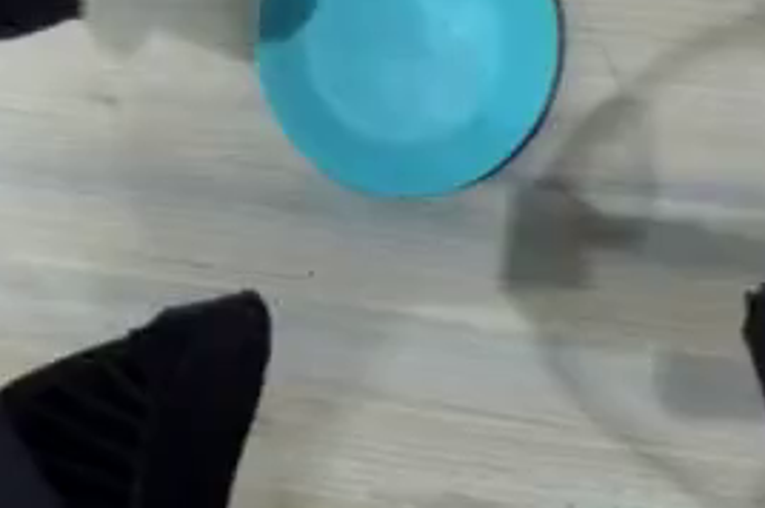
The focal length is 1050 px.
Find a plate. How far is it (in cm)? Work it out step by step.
Location: (409, 35)
Edge pixels: (255, 37), (563, 37)
Apparent size = 563 - 255 = 308 px
Actual size ≈ 11.7 cm
Distance = focal length · actual size / apparent size = 1050 · 11.7 / 308 = 39.9 cm
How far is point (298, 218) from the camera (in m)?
0.41
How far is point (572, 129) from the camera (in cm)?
38.5
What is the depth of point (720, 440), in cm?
39.4
